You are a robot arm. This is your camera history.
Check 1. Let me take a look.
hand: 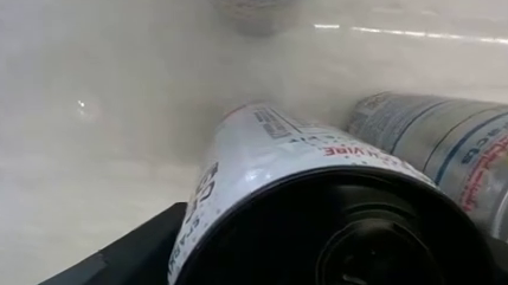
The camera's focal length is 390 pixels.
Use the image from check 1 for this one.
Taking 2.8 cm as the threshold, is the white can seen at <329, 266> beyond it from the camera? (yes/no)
yes
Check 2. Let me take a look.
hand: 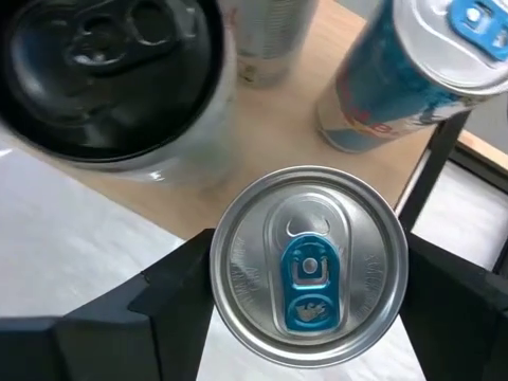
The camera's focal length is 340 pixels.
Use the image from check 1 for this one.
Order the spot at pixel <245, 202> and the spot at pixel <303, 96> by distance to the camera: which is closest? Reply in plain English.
Of the spot at pixel <245, 202> and the spot at pixel <303, 96>, nearest the camera position is the spot at pixel <245, 202>.
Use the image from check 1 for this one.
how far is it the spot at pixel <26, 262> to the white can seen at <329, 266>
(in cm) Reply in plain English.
The straight-line distance between the spot at pixel <26, 262> and the white can seen at <329, 266> is 22.3 cm.
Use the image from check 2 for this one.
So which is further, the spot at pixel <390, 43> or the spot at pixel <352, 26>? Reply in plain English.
Depth comparison of the spot at pixel <390, 43> and the spot at pixel <352, 26>: the farther is the spot at pixel <352, 26>.
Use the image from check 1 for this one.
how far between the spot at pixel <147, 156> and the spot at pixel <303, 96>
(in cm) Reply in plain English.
A straight line from the spot at pixel <147, 156> to the spot at pixel <303, 96> would be 9.4 cm long.
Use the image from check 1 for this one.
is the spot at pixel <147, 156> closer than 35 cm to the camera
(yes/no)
yes
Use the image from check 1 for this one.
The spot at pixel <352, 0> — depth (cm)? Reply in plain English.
In camera coordinates, the spot at pixel <352, 0> has a depth of 20.5 cm.
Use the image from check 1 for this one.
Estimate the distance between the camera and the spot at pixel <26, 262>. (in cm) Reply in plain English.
The spot at pixel <26, 262> appears at a camera distance of 22.7 cm.
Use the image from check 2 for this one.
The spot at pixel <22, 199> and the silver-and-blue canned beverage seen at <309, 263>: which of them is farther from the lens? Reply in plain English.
Between the spot at pixel <22, 199> and the silver-and-blue canned beverage seen at <309, 263>, the one lying at greater depth is the spot at pixel <22, 199>.
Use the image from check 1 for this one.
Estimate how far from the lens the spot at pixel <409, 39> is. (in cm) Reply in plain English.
The spot at pixel <409, 39> lies at roughly 20.7 cm from the camera.
